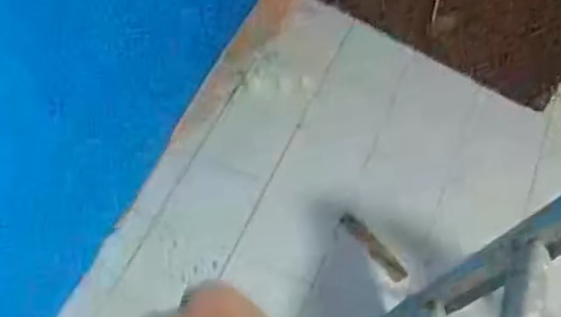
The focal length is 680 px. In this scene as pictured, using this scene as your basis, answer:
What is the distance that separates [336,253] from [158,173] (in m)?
0.499

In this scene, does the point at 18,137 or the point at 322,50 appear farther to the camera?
the point at 322,50

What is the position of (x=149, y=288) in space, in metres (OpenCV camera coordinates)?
(-0.305, 0.304, 1.574)

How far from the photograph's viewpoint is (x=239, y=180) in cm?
175.9

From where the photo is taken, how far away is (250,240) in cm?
170.1

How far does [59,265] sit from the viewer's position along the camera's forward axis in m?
1.239

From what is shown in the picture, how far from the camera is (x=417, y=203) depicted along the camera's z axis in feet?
5.437

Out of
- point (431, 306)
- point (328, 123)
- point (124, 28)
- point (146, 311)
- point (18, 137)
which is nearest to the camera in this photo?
point (18, 137)

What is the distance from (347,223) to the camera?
5.529ft

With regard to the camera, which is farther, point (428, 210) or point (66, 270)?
point (428, 210)

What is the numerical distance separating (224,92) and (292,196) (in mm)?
349

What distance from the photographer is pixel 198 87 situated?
1.826 meters

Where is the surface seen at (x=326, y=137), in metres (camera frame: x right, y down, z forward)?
(0.120, -0.055, 1.758)

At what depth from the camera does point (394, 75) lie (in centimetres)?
178.1

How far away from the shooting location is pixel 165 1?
157.1cm

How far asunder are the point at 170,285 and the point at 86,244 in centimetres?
28.2

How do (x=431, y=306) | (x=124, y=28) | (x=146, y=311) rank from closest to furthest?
1. (x=431, y=306)
2. (x=124, y=28)
3. (x=146, y=311)

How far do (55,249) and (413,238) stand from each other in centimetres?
83.9

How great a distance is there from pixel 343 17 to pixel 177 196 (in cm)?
73.3

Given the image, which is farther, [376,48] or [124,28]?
[376,48]

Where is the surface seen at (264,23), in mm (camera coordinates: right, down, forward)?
(-48, -390, 1961)

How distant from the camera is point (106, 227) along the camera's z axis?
1.485 meters

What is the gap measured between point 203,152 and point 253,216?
0.709 ft
